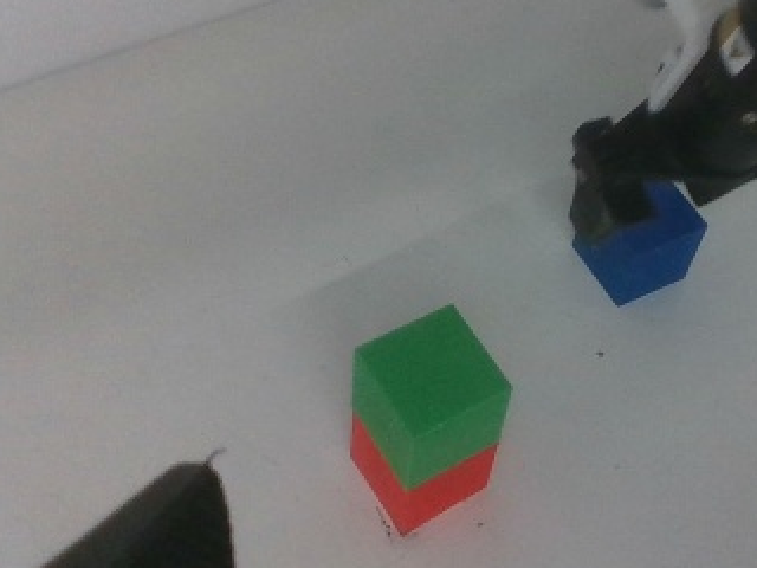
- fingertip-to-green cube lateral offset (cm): 4 left
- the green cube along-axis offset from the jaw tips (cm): 30
